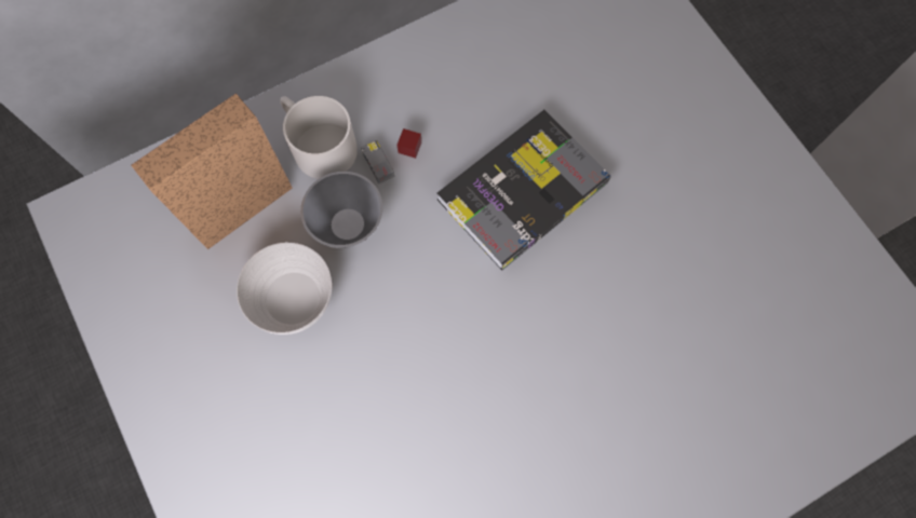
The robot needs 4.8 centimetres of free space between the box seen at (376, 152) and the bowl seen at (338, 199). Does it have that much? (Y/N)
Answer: N
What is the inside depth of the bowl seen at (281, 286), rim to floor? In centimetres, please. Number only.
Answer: 5.5
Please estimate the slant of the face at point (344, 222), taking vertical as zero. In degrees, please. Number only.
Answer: 90
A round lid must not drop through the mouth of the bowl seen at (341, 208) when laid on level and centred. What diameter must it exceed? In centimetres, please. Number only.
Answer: 10.2
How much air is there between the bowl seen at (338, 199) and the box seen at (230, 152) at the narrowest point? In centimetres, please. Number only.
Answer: 4.4
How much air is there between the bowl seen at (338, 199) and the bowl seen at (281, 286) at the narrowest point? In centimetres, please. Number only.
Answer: 1.3
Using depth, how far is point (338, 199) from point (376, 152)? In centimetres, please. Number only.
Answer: 8.7
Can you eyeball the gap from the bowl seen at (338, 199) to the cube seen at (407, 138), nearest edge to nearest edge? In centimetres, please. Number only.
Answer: 8.1
